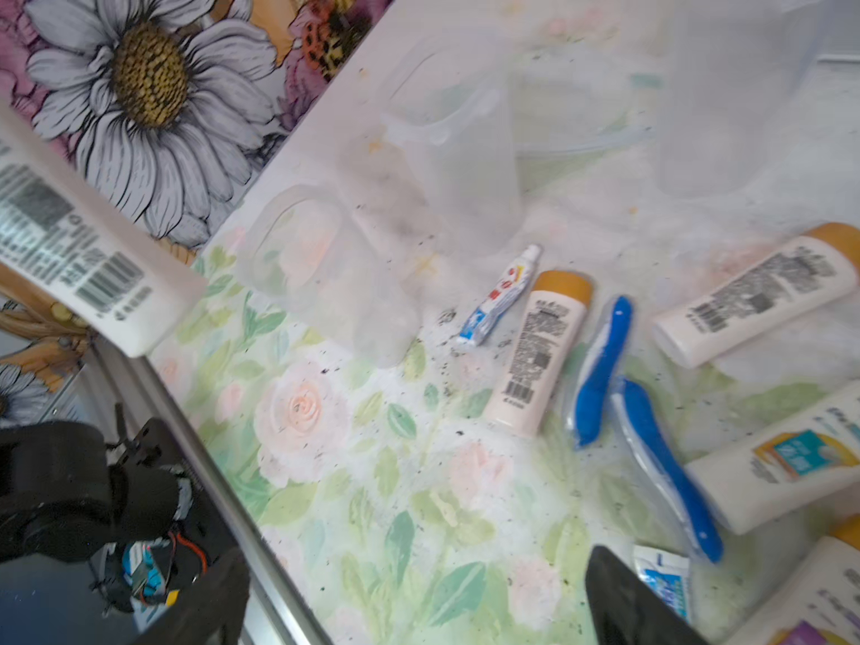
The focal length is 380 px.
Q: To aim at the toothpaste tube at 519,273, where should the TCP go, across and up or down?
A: Right: 0.083 m, up: 0.003 m
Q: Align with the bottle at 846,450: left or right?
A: Right
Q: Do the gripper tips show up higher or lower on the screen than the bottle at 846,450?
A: Lower
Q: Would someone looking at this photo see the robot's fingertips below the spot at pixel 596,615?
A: No
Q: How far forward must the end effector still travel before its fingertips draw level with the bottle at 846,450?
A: 0.090 m
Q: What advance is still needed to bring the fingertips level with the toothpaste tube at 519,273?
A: 0.238 m
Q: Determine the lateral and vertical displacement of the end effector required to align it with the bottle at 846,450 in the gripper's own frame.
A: Right: 0.221 m, down: 0.041 m
